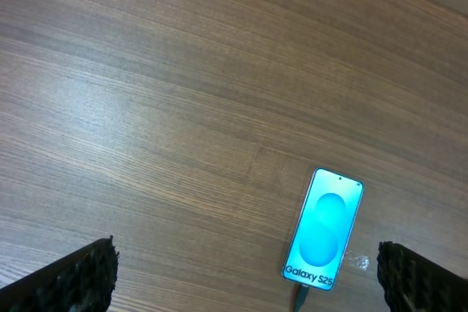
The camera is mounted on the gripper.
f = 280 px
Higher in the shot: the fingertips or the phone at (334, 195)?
the phone at (334, 195)
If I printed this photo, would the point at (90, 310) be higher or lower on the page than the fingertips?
lower
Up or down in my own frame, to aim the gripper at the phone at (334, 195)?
down
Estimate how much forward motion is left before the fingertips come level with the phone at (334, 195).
23.3 centimetres
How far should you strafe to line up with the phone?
right by 10.5 centimetres
